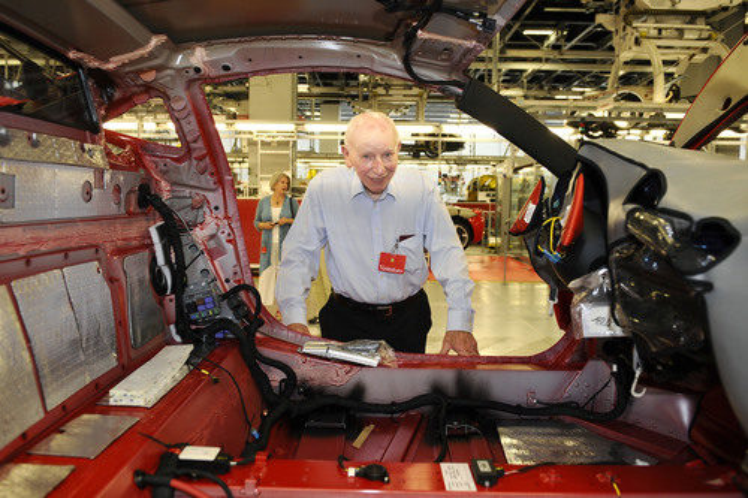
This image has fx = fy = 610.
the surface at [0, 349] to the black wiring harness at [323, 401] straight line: 2.4 ft.
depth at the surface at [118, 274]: 4.6 ft.
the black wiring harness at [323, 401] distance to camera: 5.0 ft.
